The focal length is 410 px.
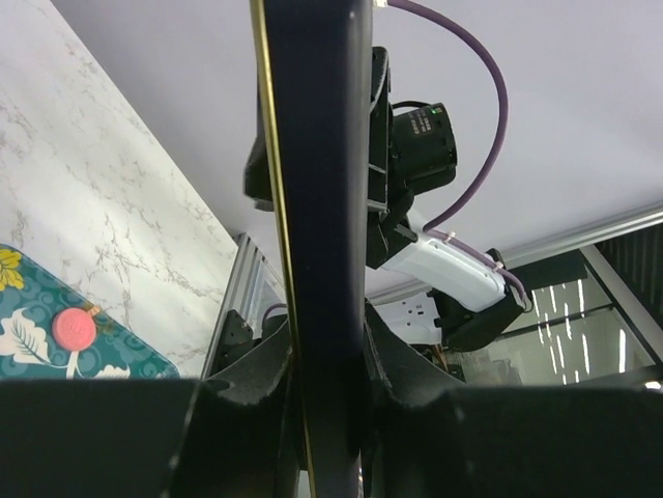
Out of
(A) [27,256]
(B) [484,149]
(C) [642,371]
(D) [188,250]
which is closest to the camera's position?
(A) [27,256]

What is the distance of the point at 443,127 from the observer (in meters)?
0.33

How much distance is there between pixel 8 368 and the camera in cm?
34.8

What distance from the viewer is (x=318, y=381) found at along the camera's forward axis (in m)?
0.09

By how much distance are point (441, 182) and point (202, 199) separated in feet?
1.68

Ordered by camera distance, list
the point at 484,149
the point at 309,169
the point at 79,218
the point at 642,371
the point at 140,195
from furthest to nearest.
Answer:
the point at 642,371 → the point at 484,149 → the point at 140,195 → the point at 79,218 → the point at 309,169

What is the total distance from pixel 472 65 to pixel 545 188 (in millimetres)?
299

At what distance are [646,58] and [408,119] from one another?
0.58 metres

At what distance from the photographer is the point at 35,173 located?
440 mm

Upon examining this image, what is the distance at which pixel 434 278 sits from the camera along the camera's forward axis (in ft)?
1.55

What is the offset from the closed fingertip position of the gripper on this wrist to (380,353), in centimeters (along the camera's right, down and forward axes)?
(1.1, 0.4, -6.1)

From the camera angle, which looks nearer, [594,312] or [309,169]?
[309,169]

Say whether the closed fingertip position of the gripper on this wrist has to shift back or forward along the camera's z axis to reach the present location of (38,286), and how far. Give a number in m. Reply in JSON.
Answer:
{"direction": "forward", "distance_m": 0.247}

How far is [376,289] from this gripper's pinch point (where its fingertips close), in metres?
0.83

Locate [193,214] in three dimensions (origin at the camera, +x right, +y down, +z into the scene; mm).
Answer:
(-250, -63, 703)

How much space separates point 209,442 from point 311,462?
0.07 meters

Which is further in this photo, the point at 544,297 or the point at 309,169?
the point at 544,297

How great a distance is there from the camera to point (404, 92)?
671mm

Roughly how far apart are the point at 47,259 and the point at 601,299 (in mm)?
4675

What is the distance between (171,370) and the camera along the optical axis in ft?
1.70

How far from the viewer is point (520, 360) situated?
416.9cm

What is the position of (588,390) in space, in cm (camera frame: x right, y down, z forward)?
(2.1, 1.1, 3.3)

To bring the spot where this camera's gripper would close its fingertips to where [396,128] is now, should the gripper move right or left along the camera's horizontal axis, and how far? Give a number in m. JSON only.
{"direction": "right", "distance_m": 0.049}

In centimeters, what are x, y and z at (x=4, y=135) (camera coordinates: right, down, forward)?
(-34.8, -12.0, 42.0)

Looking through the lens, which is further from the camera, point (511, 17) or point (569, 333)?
point (569, 333)

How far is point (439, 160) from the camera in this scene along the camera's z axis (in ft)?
1.10

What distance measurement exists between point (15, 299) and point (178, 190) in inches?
13.58
